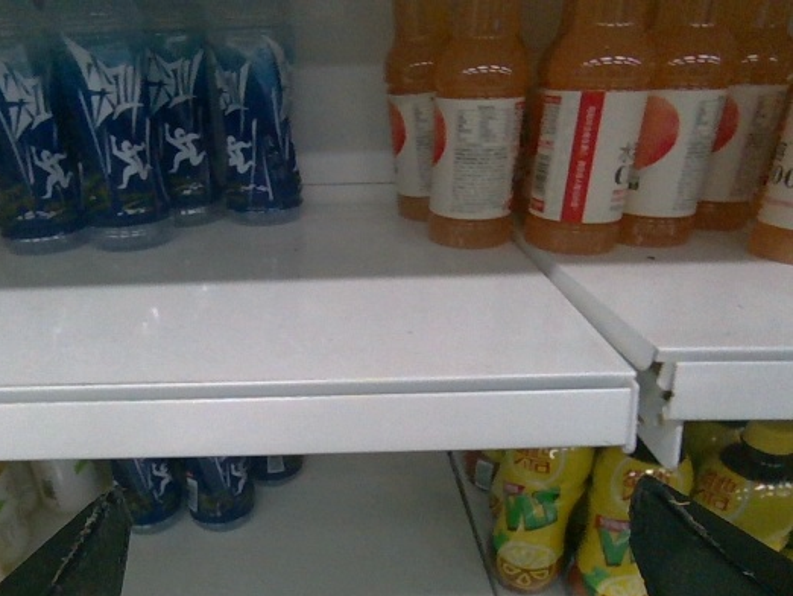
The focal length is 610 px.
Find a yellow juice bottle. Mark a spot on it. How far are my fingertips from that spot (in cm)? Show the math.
Where the fingertips would meet: at (373, 517), depth ~ 10.0 cm
Yellow juice bottle: at (480, 72), depth ~ 40.1 cm
Ahead = object depth - fingertip depth = 40.1 - 10.0 = 30.1 cm
Right of the fingertips ~ 9.7 cm
Down from the fingertips ~ -22.6 cm
Distance = sqrt(ahead**2 + right**2 + down**2) = sqrt(30.1**2 + 9.7**2 + (-22.6)**2) = 38.9 cm
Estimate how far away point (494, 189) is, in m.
0.434
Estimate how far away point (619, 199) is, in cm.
40.7
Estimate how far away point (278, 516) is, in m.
0.644
